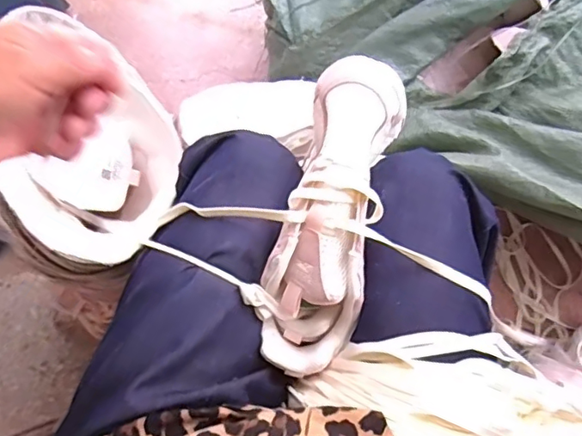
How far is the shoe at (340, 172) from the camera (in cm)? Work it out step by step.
Opposite edges: (376, 59), (288, 374)
True span across the line of sight: about 27.0 cm
Span in the image = sqrt((376 - 288)^2 + (374 - 59)^2) = 327 px
Focal length: about 550 px
Distance = focal length * true span / span in the image = 550 * 27.0 / 327 = 45.4 cm
